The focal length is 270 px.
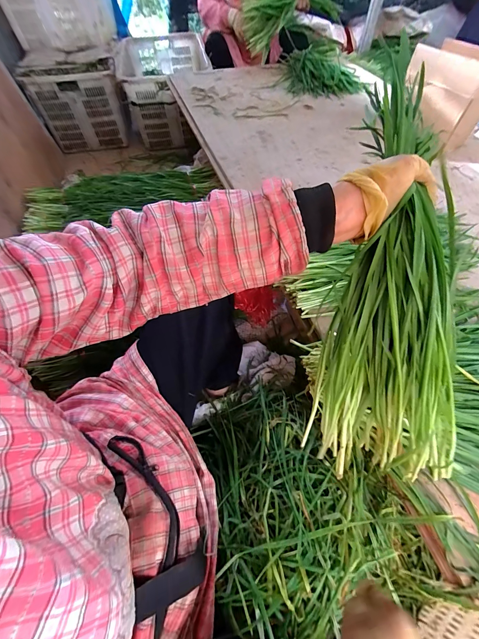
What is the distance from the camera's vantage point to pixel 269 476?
1.619 feet

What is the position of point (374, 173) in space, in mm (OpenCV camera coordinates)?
(124, -133, 248)

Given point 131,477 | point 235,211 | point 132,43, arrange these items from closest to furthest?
point 235,211, point 131,477, point 132,43

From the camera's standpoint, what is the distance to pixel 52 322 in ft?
0.715

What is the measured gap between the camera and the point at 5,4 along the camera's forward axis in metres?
1.139

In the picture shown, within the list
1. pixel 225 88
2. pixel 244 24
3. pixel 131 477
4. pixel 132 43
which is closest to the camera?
pixel 131 477

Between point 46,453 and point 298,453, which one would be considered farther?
point 298,453

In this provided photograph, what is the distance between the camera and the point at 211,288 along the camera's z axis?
11.97 inches

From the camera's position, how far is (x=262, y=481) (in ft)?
1.591

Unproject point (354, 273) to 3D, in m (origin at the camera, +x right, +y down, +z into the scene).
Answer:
(0.124, -0.050, 0.294)

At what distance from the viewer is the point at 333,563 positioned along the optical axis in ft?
1.349

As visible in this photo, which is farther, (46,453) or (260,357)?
(260,357)

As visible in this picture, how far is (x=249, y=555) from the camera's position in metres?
0.417

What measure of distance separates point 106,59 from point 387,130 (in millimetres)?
1649

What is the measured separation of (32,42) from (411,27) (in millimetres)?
2341

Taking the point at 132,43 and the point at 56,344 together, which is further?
the point at 132,43

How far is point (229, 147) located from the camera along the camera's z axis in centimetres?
87.4

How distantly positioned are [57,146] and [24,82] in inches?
11.24

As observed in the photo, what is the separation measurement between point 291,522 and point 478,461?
0.285 metres

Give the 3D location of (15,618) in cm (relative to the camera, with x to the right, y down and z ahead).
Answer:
(-11.4, 15.2, 14.3)

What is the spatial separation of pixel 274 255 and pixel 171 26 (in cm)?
258.7

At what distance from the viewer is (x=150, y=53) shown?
1647 mm

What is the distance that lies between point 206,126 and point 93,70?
754mm
